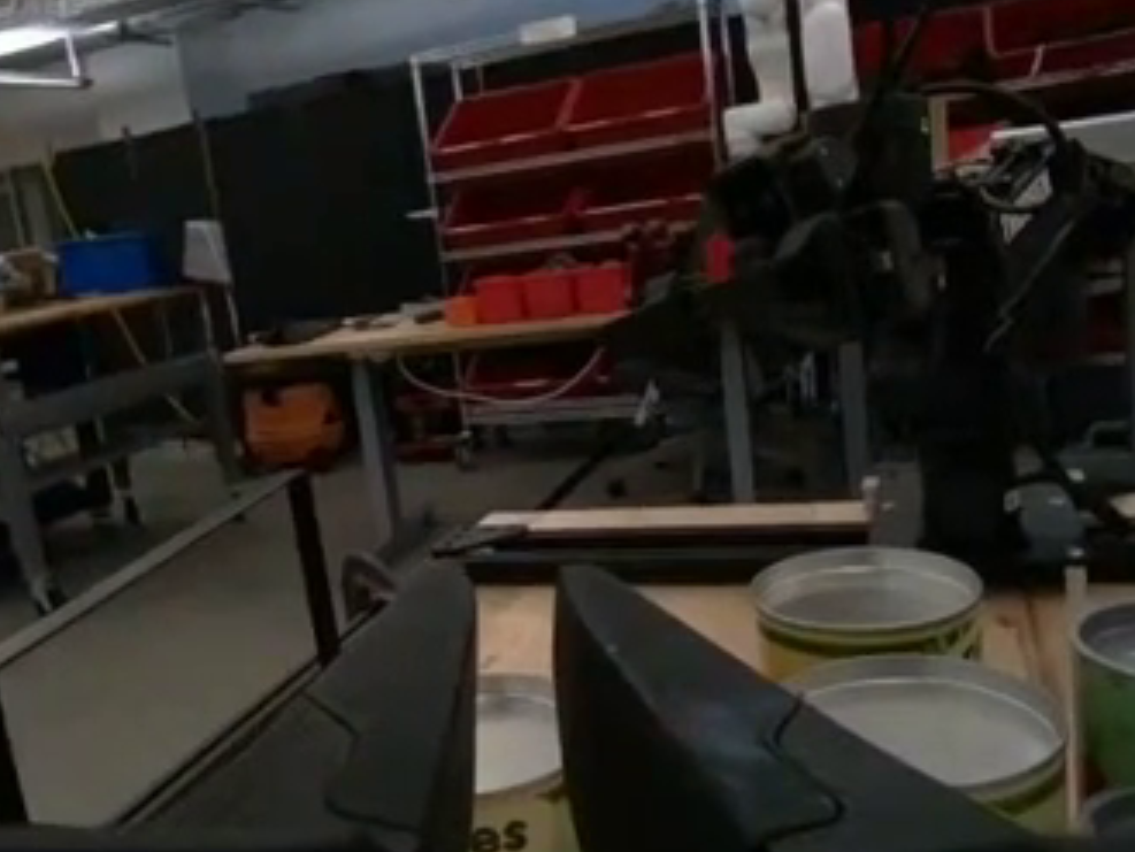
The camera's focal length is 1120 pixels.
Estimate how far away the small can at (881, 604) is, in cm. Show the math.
Physical size: about 6.5 cm
Endpoints: (759, 619), (982, 593)
Size in the image = sqrt((982 - 759)^2 + (619 - 593)^2) = 225 px
Depth = focal length * physical size / size in the image = 1120 * 6.5 / 225 = 32.4 cm
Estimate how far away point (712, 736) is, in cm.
7.0
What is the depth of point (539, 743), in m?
0.290
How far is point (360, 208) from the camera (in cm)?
447.3
